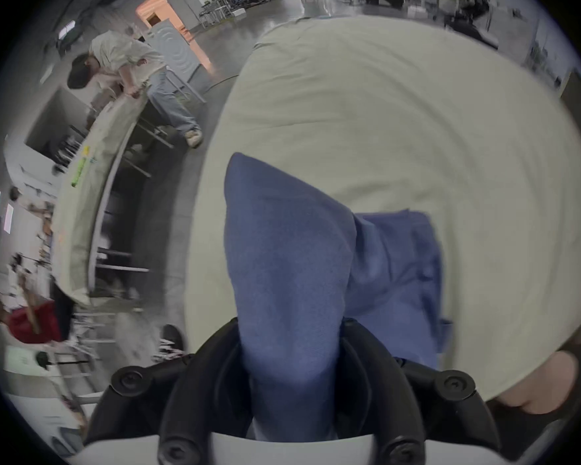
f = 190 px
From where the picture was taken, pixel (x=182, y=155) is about 1.078 m away.
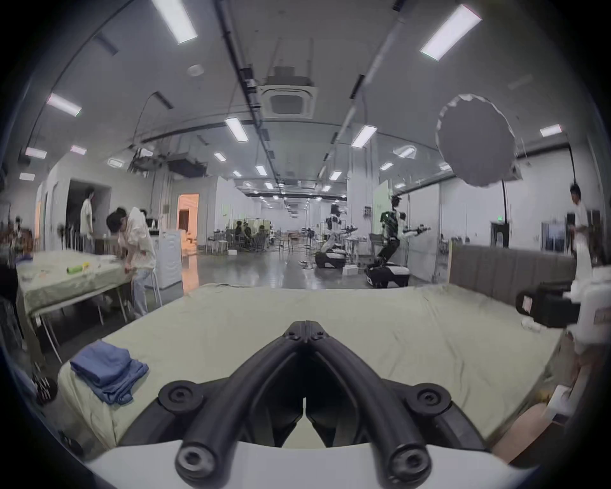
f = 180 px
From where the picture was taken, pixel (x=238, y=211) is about 7.990 m away.
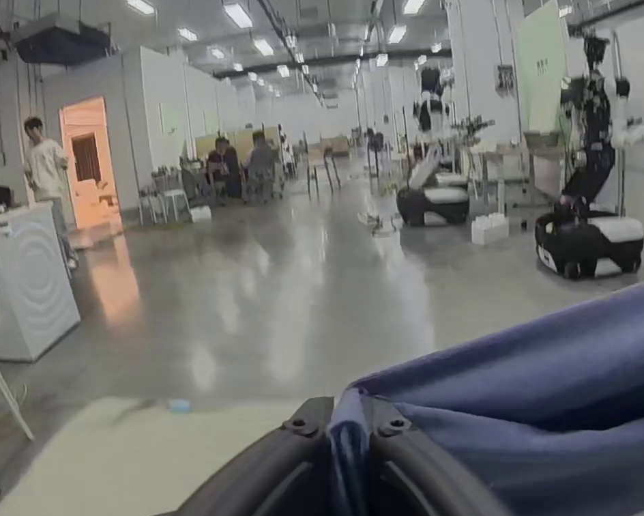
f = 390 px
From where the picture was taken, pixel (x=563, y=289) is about 1.976 m away.
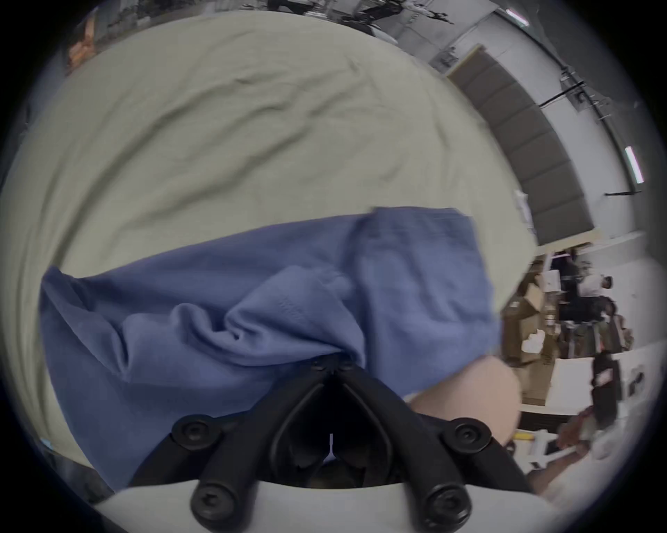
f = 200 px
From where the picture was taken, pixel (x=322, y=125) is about 0.169 m away.
